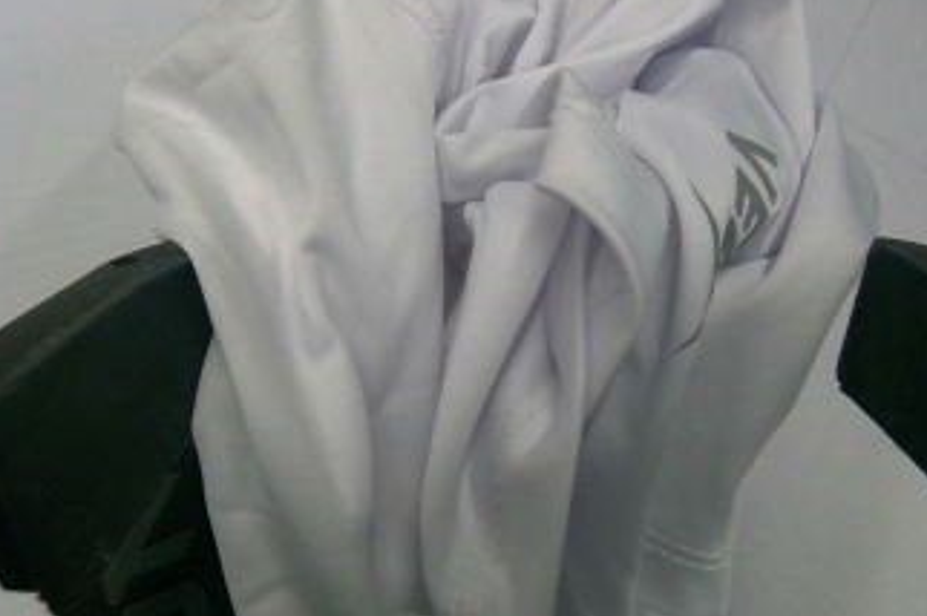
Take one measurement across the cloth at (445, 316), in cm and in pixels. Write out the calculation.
True size ≈ 8.6 cm
Opposite edges: (211, 316), (836, 316)
Size in pixels = 836 − 211 = 625 px
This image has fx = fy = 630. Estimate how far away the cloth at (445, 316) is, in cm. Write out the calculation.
Depth = focal length × true size ÷ size in pixels = 630 × 8.6 ÷ 625 = 8.7 cm
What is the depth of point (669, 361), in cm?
9.1
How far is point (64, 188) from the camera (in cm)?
15.8
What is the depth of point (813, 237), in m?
0.093
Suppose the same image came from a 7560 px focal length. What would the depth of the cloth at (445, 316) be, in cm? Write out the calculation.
Depth = focal length × true size ÷ size in pixels = 7560 × 8.6 ÷ 625 = 104.0 cm
